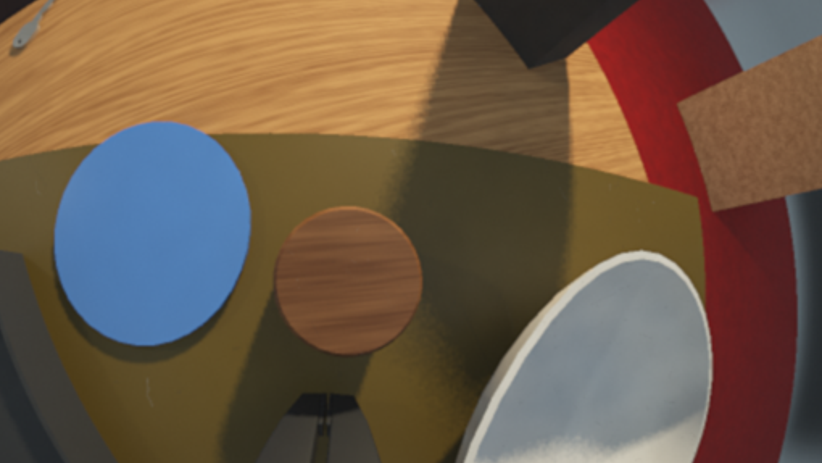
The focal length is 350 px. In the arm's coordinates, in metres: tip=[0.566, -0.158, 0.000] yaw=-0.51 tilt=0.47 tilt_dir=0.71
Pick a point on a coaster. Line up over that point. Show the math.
Coaster: at (152, 233)
Spot straight below the gripper: (326, 390)
Offset right in the image ≈ -0.068 m
Offset up in the image ≈ 0.056 m
Image right, in the arm's axes = (cos(yaw), sin(yaw)) = (cos(-0.51), sin(-0.51)) = (0.873, -0.488)
Image up, in the arm's axes = (-sin(yaw), cos(yaw)) = (0.488, 0.873)
Move = offset right × image right + offset up × image up = -0.068 × (0.873, -0.488) + 0.056 × (0.488, 0.873) = (-0.032, 0.082) m
New position = tip + move = (0.566, -0.158) + (-0.032, 0.082) = (0.534, -0.076) m
Distance to move = √((-0.032)² + 0.082²) = 0.088 m
Lined up before moving (within 0.02 m)? 0.088 ≥ 0.02, so no
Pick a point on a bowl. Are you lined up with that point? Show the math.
Bowl: at (581, 436)
Spot straight below the gripper: (326, 390)
Offset right in the image ≈ 0.129 m
Offset up in the image ≈ -0.036 m
Image right, in the arm's axes = (cos(yaw), sin(yaw)) = (cos(-0.51), sin(-0.51)) = (0.873, -0.488)
Image up, in the arm's axes = (-sin(yaw), cos(yaw)) = (0.488, 0.873)
Move = offset right × image right + offset up × image up = 0.129 × (0.873, -0.488) + (-0.036) × (0.488, 0.873) = (0.095, -0.094) m
New position = tip + move = (0.566, -0.158) + (0.095, -0.094) = (0.661, -0.252) m
Distance to move = √(0.095² + (-0.094)²) = 0.134 m
Lined up (within 0.02 m)? 0.134 ≥ 0.02, so no
